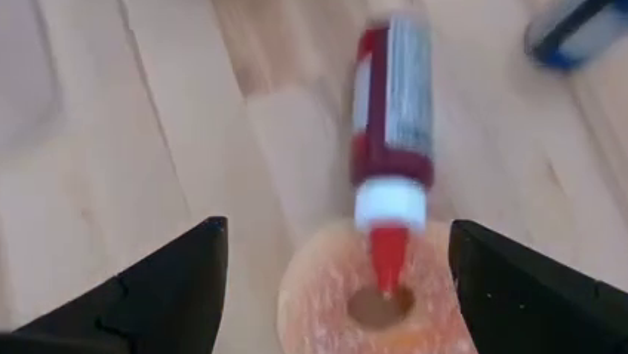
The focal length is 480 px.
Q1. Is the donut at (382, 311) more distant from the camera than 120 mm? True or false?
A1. True

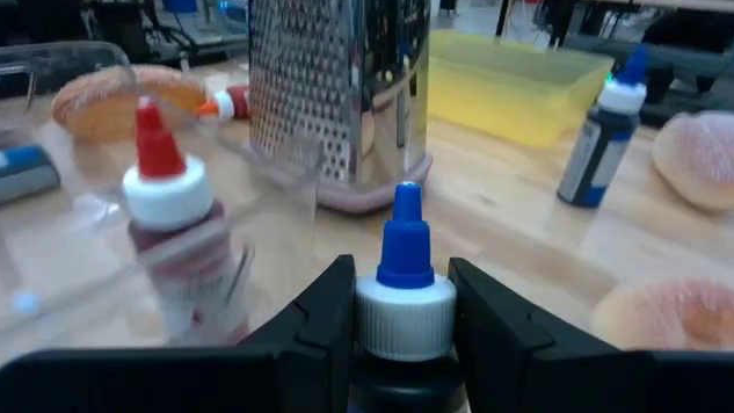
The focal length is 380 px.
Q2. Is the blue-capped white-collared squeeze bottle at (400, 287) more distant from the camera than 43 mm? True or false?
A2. True

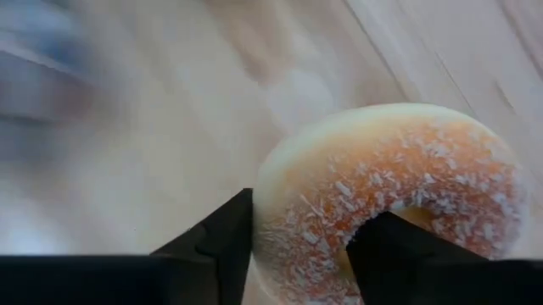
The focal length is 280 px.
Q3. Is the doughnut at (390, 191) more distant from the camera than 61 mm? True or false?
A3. True

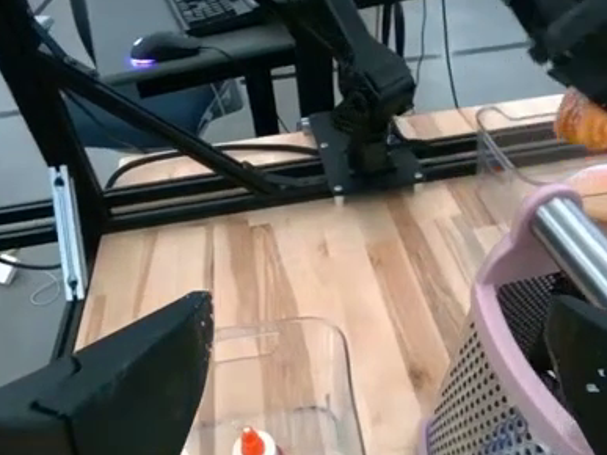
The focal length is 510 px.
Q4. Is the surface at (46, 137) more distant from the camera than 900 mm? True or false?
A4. False

